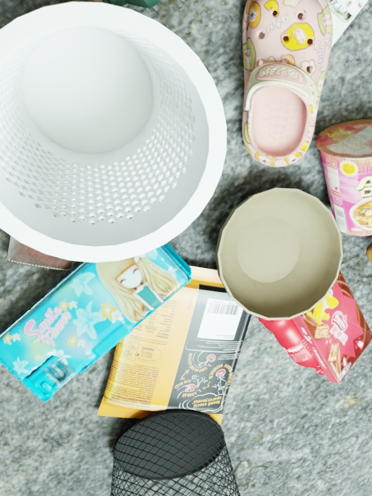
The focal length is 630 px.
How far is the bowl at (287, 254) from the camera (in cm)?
73.7
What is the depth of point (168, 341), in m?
0.761
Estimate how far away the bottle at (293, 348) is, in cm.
81.7
